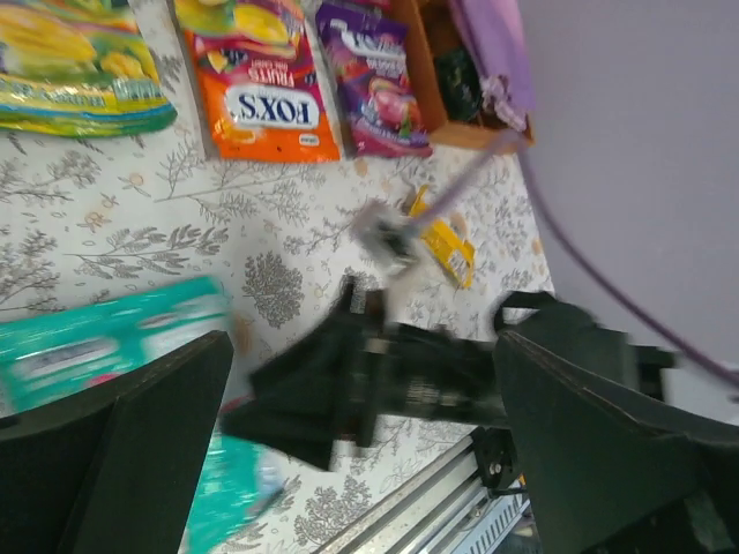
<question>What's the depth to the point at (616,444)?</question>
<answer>7.8 cm</answer>
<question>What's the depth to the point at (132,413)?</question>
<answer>8.7 cm</answer>
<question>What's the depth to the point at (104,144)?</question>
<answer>30.1 cm</answer>
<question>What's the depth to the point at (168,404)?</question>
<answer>10.3 cm</answer>
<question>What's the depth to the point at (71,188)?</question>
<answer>28.2 cm</answer>
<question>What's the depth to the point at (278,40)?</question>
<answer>39.6 cm</answer>
